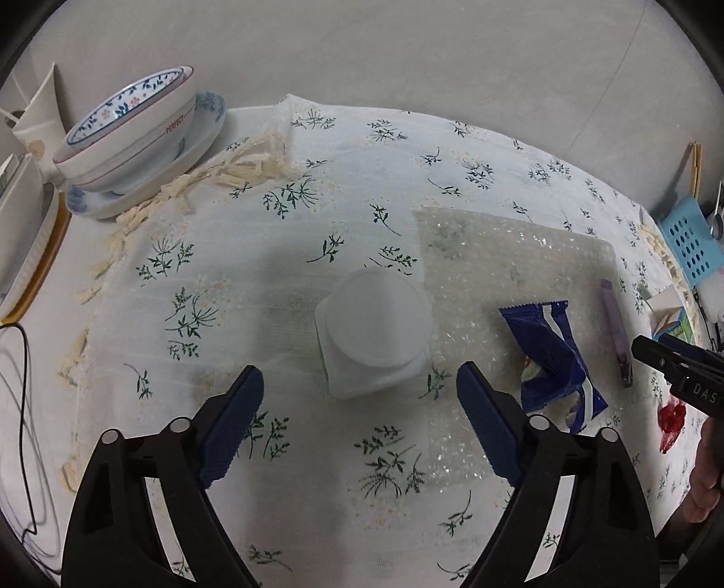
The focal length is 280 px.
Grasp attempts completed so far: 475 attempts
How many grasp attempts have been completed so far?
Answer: A total of 475 grasp attempts have been completed.
Which of these is closer to the viewer: the white capped bottle at pixel (373, 330) or the plate at pixel (197, 139)?
Answer: The white capped bottle.
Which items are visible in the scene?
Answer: The scene contains a white capped container, a crumpled blue wrapper, a sheet of bubble wrap, a slim purple object, stacked bowls, a blue basket and a crumpled red item.
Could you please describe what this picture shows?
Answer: A gripper with two dark fingers is positioned over a table covered with a leaf-patterned white cloth, on which various household items are placed.
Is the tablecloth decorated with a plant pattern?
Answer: Yes, it is.
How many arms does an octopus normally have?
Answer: Eight arms.
